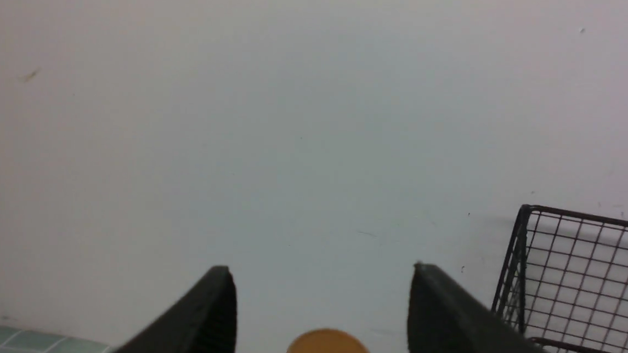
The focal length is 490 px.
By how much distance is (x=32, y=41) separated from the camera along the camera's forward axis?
1.361ft

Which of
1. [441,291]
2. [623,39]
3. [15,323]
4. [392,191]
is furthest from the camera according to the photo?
[15,323]

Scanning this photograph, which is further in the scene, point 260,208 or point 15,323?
point 15,323

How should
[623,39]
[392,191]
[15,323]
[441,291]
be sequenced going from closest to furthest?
1. [441,291]
2. [623,39]
3. [392,191]
4. [15,323]

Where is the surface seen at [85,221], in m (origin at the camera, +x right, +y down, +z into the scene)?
(-0.211, 0.041, 0.459)

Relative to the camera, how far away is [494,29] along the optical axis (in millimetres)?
332

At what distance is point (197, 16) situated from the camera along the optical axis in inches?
14.72

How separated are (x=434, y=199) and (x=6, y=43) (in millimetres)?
377

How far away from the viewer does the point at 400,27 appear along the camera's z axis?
0.344 meters

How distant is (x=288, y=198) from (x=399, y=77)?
131 mm

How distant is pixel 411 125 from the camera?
0.363 m

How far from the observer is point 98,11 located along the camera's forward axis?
39.2cm

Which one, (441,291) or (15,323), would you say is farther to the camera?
(15,323)

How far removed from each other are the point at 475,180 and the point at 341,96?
0.116m

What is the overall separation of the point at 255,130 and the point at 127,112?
11.2cm

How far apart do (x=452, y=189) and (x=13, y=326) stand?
47.4 centimetres

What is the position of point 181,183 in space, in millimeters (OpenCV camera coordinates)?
(-113, 6, 422)

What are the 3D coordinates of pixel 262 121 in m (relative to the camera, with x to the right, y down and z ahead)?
(-0.040, -0.043, 0.388)

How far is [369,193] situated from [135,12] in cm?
22.9

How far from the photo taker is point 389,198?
0.384 meters

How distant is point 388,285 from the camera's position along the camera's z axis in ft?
1.329

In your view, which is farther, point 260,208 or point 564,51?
point 260,208

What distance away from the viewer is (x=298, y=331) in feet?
1.441
